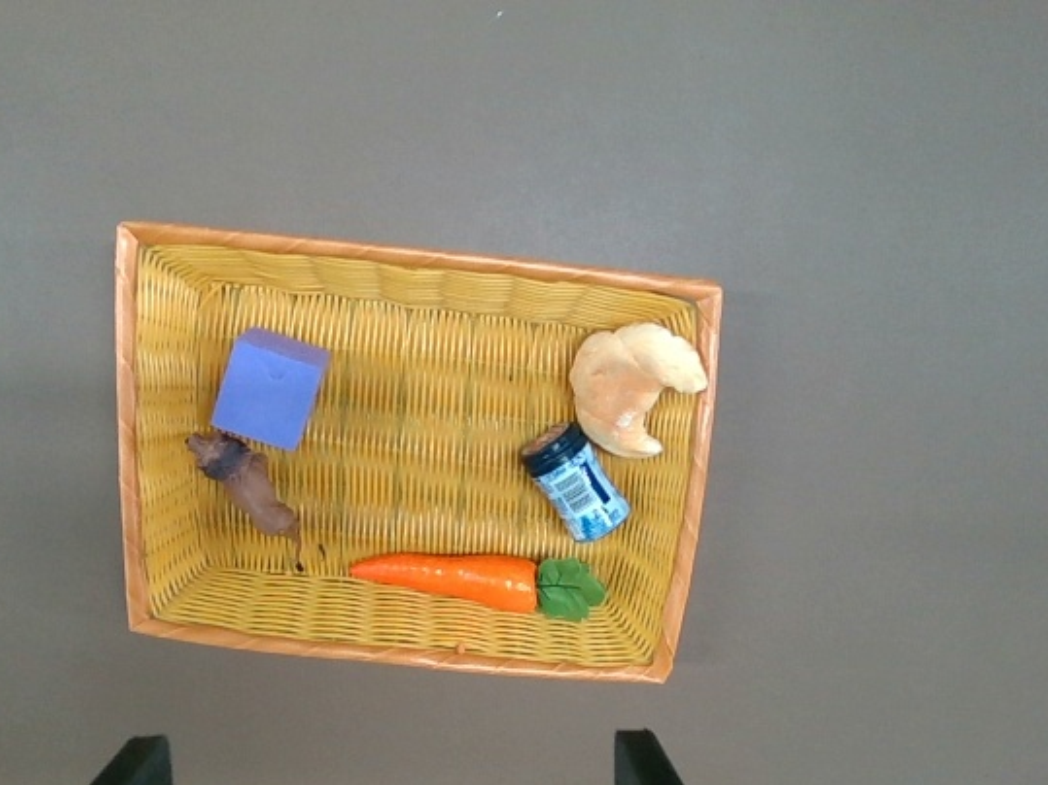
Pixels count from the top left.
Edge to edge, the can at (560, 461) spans 4.1 cm.
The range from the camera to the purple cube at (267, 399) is 49.3 cm.
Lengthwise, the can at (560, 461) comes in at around 8.2 cm.
